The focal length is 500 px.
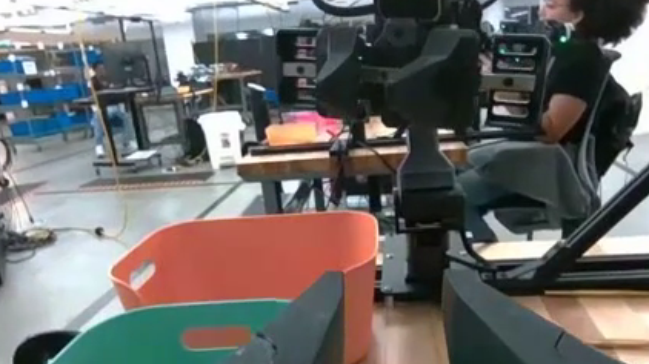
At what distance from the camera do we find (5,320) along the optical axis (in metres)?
2.615

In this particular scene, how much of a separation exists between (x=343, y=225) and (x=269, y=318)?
21.5cm

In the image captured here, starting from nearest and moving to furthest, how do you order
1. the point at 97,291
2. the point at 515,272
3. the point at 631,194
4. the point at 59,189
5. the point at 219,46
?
the point at 631,194 → the point at 515,272 → the point at 97,291 → the point at 59,189 → the point at 219,46

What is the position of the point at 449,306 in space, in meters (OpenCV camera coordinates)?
(0.025, 0.024, 0.095)

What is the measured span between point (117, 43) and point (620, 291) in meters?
5.734

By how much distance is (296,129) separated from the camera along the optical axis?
2037mm

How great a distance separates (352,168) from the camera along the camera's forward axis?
168.6 cm

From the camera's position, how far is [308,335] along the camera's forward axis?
7.2cm

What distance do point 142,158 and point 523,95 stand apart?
221.20 inches

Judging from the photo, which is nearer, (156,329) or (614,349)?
(156,329)

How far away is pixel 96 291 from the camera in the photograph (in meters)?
2.854

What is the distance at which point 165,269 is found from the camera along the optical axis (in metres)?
0.632

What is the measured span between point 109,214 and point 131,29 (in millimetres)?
2414

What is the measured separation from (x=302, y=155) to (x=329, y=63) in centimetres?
142.3

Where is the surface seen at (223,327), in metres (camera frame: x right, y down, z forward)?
(-0.085, 0.124, 0.420)

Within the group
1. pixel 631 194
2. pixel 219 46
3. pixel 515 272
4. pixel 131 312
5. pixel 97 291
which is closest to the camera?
pixel 131 312

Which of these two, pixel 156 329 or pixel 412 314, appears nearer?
pixel 156 329

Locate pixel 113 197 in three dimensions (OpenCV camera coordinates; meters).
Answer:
(-1.964, 0.149, 4.749)

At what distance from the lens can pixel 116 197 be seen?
4734 mm

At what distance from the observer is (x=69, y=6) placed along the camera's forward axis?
5428 mm

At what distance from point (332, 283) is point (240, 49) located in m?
5.750

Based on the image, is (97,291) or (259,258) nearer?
(259,258)

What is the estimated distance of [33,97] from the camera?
18.920ft
